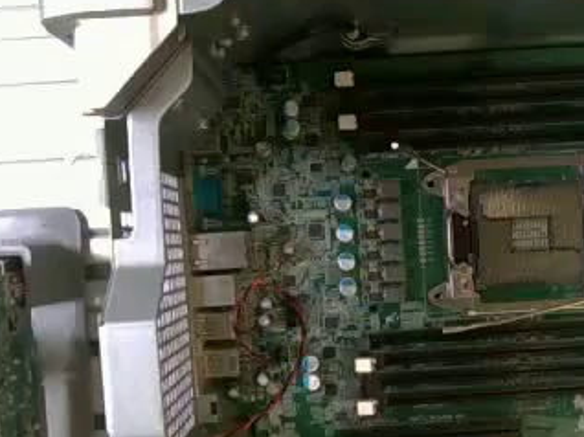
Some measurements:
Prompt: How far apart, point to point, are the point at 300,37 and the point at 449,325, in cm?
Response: 15.3 centimetres

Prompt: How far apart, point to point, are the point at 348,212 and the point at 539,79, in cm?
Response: 11.4 centimetres

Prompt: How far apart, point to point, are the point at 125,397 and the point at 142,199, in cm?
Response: 6.0 centimetres

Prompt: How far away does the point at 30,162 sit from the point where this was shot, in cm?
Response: 38.7 centimetres

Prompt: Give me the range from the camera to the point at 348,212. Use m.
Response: 0.359 metres

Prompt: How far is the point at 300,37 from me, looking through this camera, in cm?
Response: 31.9 centimetres

